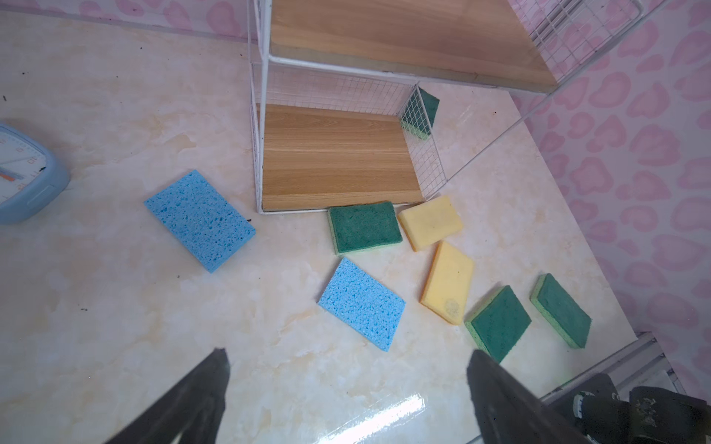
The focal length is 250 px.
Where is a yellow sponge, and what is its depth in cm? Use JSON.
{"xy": [445, 293], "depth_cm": 40.5}
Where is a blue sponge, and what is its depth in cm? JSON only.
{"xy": [191, 208], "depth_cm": 33.3}
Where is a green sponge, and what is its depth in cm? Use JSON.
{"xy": [551, 299], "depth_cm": 47.5}
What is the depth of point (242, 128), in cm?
41.7
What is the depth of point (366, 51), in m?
0.190
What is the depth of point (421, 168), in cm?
51.5
